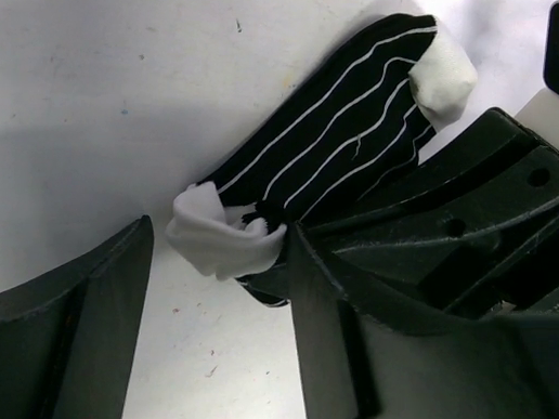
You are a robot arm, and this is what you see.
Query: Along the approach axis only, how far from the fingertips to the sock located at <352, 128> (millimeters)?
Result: 49
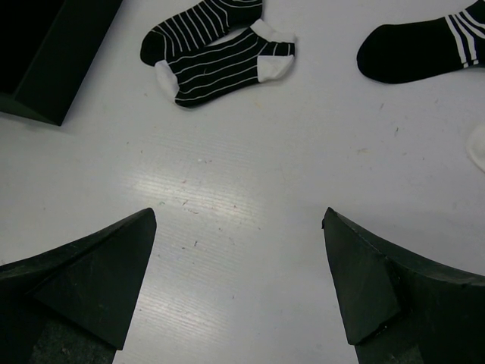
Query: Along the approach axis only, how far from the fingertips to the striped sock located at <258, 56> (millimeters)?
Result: 301
